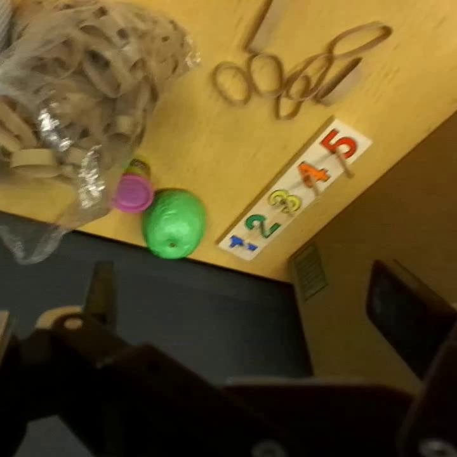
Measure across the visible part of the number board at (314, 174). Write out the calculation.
Actual size ≈ 21.4 cm
Endpoints: (238, 257), (356, 130)
Size in pixels = √((356 − 238)² + (257 − 130)²) = 173 px
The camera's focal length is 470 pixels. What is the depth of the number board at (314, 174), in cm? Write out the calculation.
Depth = focal length × actual size / size in pixels = 470 × 21.4 / 173 = 58.1 cm
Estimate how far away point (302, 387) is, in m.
0.092
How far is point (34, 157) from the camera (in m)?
0.360
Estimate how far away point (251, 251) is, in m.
0.611
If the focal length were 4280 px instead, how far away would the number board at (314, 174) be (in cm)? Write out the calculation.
Depth = focal length × actual size / size in pixels = 4280 × 21.4 / 173 = 529.4 cm
